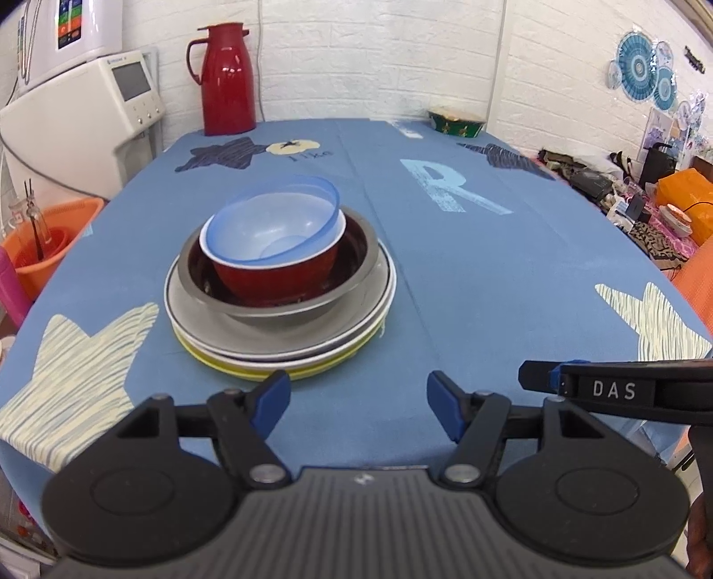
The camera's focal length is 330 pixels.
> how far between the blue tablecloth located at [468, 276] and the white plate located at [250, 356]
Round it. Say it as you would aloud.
twenty-three centimetres
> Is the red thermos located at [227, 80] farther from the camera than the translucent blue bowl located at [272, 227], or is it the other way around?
the red thermos
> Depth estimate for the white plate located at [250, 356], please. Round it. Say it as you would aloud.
nineteen centimetres
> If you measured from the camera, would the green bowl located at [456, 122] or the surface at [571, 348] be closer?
the surface at [571, 348]
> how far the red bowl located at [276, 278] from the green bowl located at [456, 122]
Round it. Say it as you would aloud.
seventy-six centimetres
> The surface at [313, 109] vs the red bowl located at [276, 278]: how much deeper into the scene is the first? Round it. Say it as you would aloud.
sixty-one centimetres
